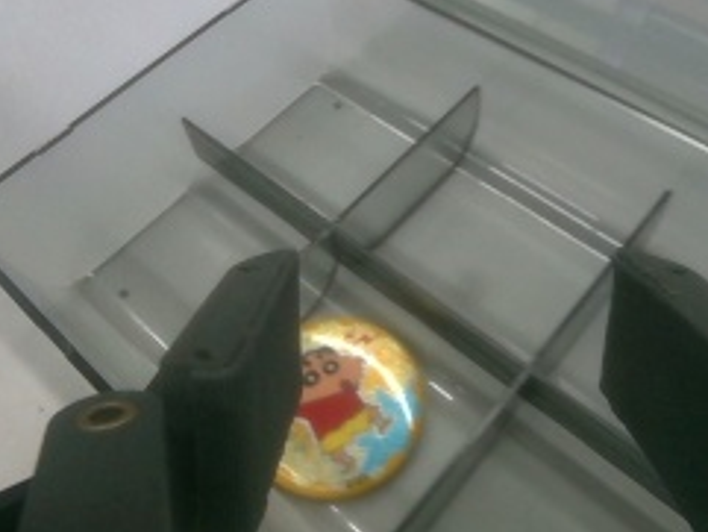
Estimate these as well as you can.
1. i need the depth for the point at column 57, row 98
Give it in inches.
9.3
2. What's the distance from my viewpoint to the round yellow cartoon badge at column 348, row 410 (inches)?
6.0
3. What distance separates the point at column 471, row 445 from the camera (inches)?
5.8
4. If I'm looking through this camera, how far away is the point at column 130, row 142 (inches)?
6.9
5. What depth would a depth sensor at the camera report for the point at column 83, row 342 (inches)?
7.2
